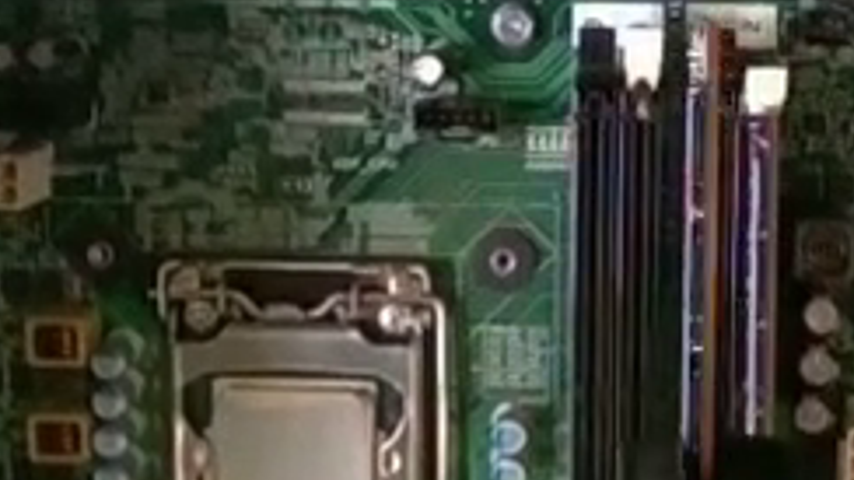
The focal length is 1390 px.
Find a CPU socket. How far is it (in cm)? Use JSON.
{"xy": [306, 362], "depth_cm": 25.3}
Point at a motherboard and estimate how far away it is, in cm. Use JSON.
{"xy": [96, 327], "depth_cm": 25.5}
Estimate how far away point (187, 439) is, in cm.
25.4
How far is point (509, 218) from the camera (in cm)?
25.5
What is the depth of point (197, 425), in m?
0.25
